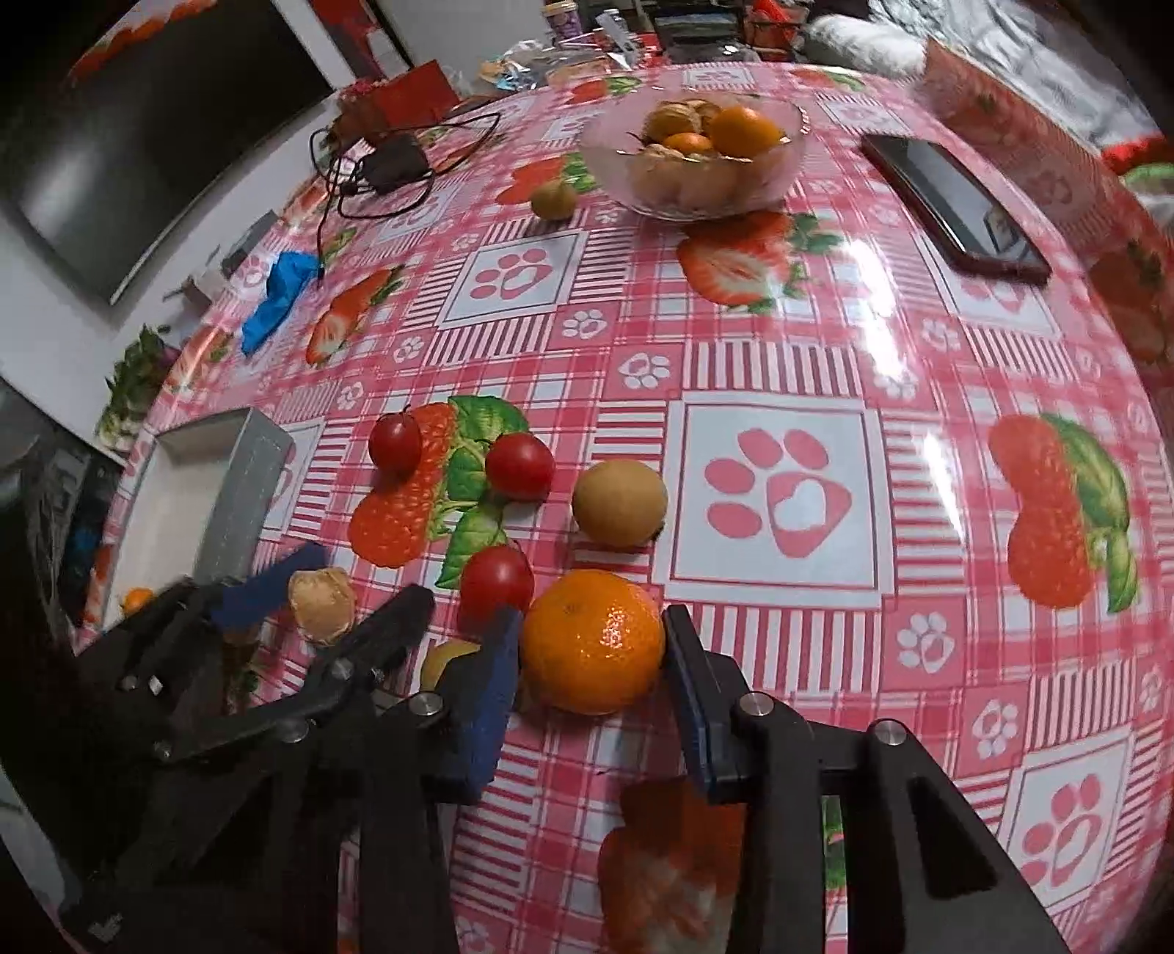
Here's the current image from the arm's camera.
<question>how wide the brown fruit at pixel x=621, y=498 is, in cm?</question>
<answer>roughly 2.6cm</answer>
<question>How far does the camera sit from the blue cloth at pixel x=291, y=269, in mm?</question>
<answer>It's roughly 294mm from the lens.</answer>
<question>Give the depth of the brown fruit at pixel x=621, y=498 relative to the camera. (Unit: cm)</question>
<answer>Depth: 12.1cm.</answer>
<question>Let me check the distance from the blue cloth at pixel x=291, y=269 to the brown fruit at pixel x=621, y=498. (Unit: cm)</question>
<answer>I'd say 38.0cm.</answer>
